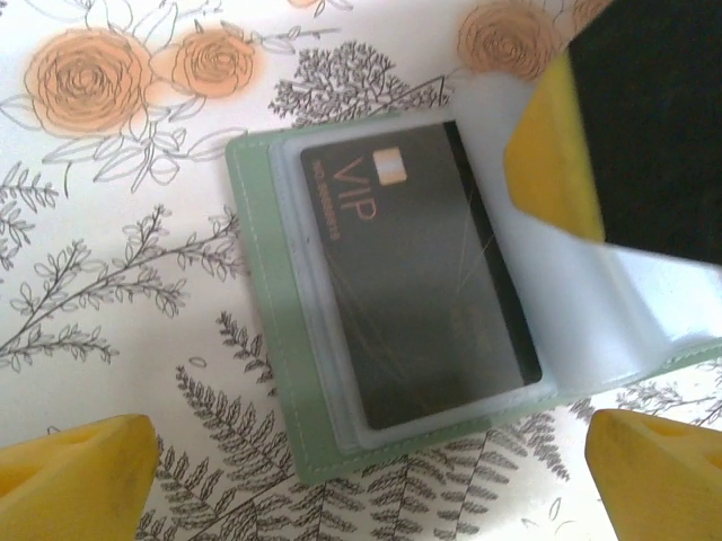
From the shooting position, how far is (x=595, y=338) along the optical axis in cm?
12.8

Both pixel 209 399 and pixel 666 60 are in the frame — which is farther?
pixel 209 399

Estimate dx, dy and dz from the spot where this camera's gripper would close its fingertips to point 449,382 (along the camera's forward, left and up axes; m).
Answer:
(0.032, -0.022, 0.002)

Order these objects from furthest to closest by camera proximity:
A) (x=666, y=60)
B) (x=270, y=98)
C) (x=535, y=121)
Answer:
(x=270, y=98) > (x=535, y=121) > (x=666, y=60)

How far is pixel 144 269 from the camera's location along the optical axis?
134 millimetres

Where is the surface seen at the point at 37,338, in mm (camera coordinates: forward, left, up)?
(128, 96, -20)

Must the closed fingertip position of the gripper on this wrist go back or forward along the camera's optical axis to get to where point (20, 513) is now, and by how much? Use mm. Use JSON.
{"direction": "back", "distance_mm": 34}

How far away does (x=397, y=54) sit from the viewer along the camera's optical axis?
6.16 inches

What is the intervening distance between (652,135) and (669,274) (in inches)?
3.71

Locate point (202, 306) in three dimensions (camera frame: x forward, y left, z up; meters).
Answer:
(0.133, 0.049, -0.011)

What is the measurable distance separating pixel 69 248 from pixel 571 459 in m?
0.17

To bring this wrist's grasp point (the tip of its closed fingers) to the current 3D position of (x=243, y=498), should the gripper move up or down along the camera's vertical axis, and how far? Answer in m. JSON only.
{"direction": "down", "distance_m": 0.030}

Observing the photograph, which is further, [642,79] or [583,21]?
[583,21]

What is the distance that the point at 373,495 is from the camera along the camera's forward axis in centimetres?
12.6

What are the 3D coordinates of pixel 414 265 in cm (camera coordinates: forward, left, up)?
(13.1, -1.5, 0.2)

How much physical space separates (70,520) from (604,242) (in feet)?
0.33

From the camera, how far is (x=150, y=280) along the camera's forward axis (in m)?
0.13

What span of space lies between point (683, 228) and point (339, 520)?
11.1 centimetres

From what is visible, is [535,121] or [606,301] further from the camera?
[606,301]

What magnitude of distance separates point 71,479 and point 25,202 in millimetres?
105

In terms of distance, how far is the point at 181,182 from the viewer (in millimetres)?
141

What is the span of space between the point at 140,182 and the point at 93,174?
0.01 metres

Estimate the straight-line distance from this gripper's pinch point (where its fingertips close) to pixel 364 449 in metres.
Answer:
0.03

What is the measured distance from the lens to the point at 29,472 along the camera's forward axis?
0.232ft

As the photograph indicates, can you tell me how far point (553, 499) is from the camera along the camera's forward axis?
130 mm

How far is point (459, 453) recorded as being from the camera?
13.0 centimetres

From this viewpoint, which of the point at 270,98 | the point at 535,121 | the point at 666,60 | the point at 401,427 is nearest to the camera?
the point at 666,60
